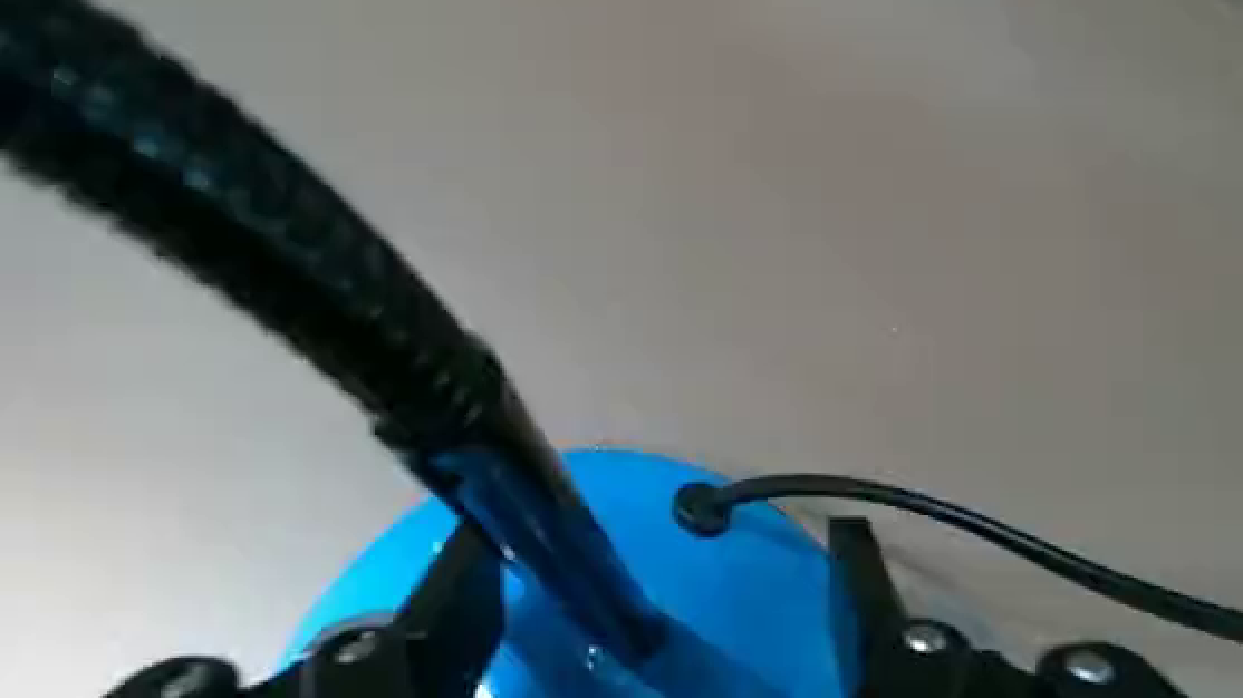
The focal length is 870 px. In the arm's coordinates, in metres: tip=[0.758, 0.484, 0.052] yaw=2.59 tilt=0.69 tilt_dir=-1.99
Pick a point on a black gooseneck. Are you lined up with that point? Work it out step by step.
Black gooseneck: at (248, 264)
Going straight down, the gripper lands at: (690, 575)
Error right in the picture ≈ -0.002 m
Error up in the picture ≈ -0.013 m (as if seen from straight overhead; perspective puts the point's pixel above the landing spot)
Picture right, in the arm's axes = (cos(yaw), sin(yaw)) = (cos(2.59), sin(2.59)) = (-0.852, 0.524)
Picture up, in the arm's axes = (-sin(yaw), cos(yaw)) = (-0.524, -0.852)
Move = error right * picture right + error up * picture up = -0.002 * (-0.852, 0.524) + (-0.013) * (-0.524, -0.852) = (0.009, 0.010) m
New position = tip + move = (0.758, 0.484) + (0.009, 0.010) = (0.767, 0.494) m
Length of the move = sqrt(0.009^2 + 0.010^2) = 0.013 m
Lined up (within 0.02 m)? 0.013 < 0.02, so yes
